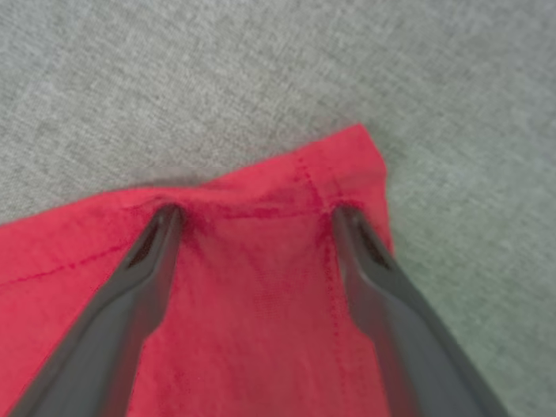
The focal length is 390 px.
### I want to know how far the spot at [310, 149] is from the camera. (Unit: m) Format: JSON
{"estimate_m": 0.091}

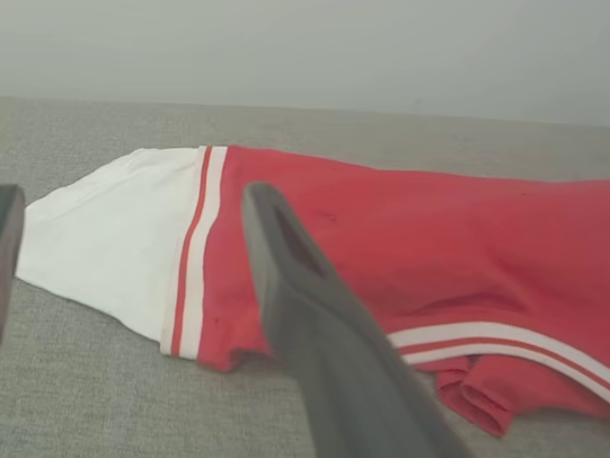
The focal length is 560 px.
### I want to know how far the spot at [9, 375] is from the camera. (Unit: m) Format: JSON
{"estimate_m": 0.217}

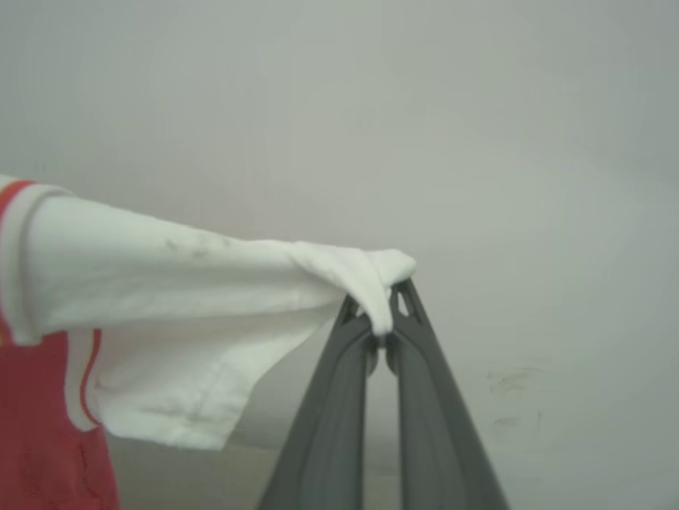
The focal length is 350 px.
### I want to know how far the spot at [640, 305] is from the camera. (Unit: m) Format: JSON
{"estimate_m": 0.416}

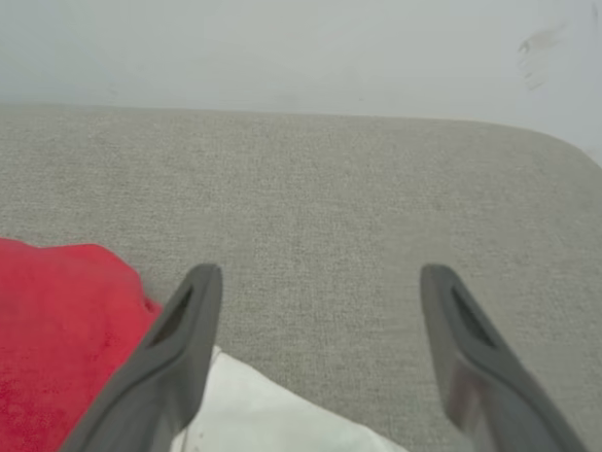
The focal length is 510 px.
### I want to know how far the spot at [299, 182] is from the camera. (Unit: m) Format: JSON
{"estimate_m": 0.343}

